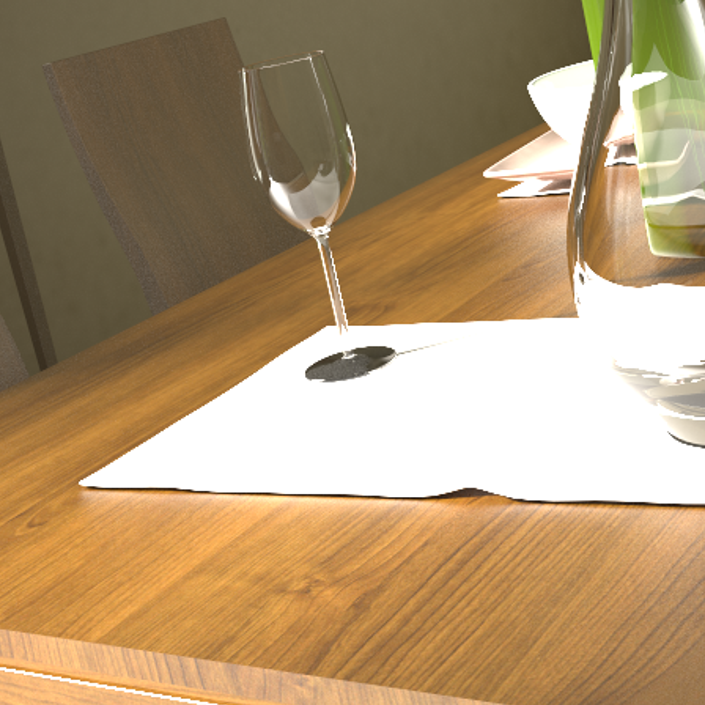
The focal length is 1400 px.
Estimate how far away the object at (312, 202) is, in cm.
101.5
